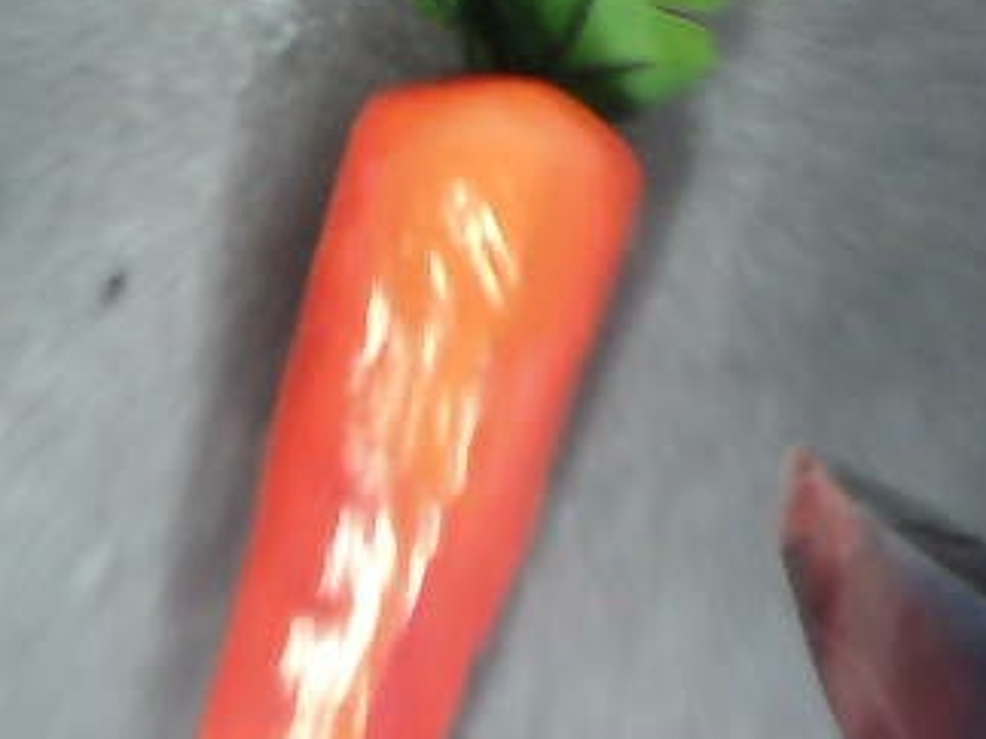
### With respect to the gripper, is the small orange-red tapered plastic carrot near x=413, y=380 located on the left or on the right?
Right.

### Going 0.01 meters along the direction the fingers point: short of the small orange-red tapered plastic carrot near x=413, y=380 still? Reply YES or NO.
YES.

